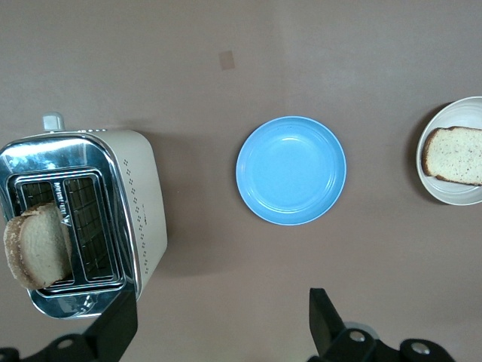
What side-to-side motion aligns the claw with the slice at column 35, row 237? Seen from the wrist camera, the slice at column 35, row 237 is offset from the fingertips by 23.9 cm to the left.
My fingers need to get to the blue plate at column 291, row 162. Left or right, up or down, forward or back, by how much each? My fingers reach the blue plate once I move 9.8 cm to the right, 6.9 cm up and 38.0 cm forward.
The toaster: left or right of the hand? In the photo, the toaster is found to the left of the gripper.
how far is the toaster in front of gripper along the direction its pointing Counting only the direction the gripper points, the toaster is ahead of the jaw tips by 19.7 cm.
How much farther forward along the approach axis is the slice at column 35, row 237 than the fingertips? The slice at column 35, row 237 lies ahead of the gripper tips, along the gripper axis, by 18.1 cm.
